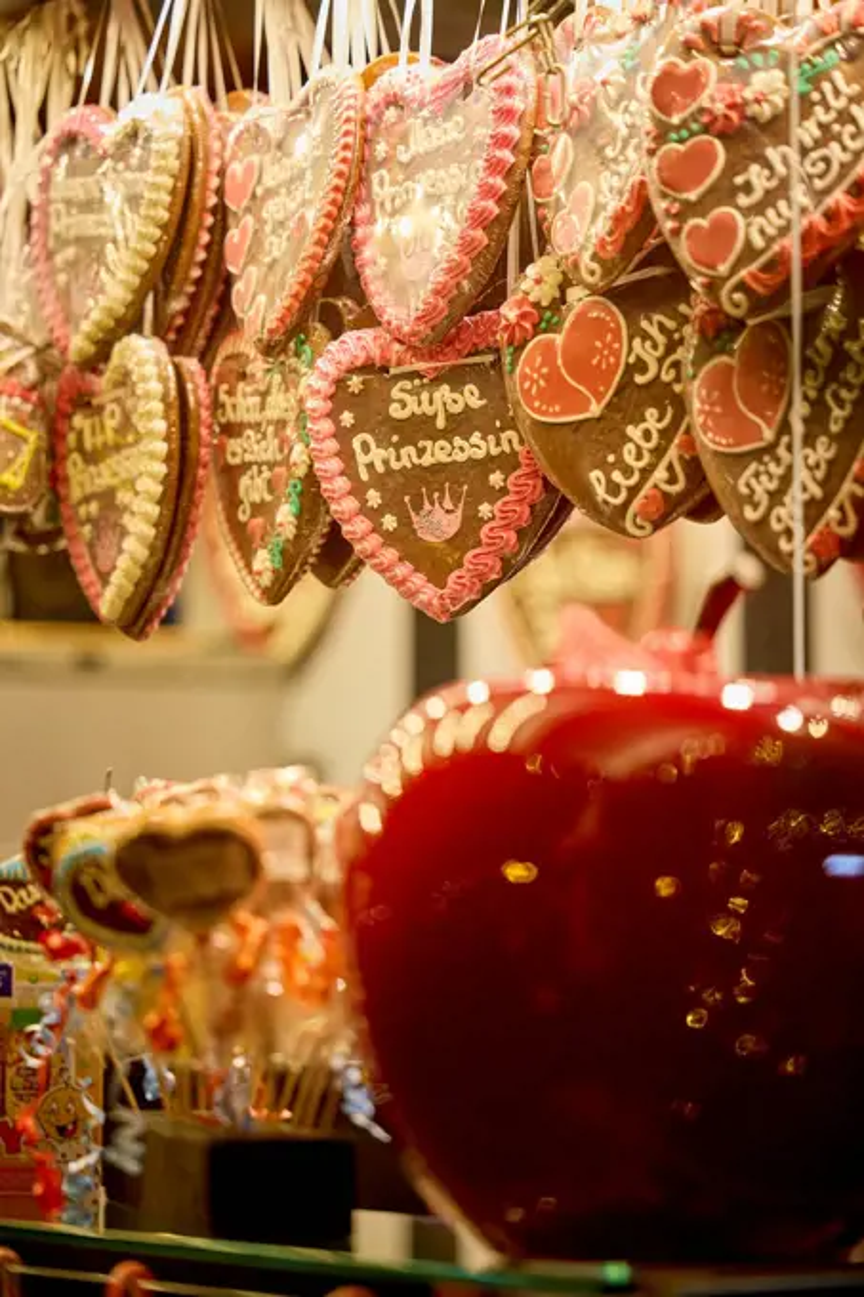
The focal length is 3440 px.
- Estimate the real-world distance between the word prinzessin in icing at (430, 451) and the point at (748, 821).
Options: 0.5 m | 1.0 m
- 0.5 m
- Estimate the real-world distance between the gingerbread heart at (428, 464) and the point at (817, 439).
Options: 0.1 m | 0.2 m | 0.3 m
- 0.3 m
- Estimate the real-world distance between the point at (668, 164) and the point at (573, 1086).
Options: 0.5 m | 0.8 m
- 0.5 m
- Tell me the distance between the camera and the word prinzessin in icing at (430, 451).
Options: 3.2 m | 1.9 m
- 1.9 m
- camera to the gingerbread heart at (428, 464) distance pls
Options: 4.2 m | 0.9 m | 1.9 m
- 1.9 m
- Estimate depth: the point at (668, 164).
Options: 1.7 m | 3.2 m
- 1.7 m
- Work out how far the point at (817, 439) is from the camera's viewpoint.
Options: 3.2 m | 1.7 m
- 1.7 m
